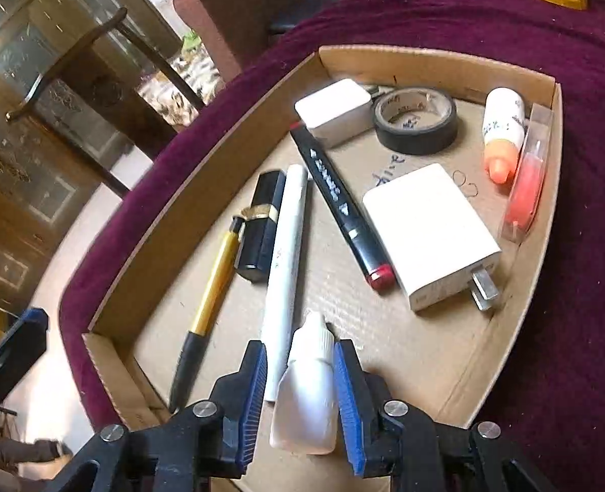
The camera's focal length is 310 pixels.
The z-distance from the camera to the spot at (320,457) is 11.7 centimetres.
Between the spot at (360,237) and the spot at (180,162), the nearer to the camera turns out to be the spot at (360,237).
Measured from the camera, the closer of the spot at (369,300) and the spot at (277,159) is the spot at (369,300).
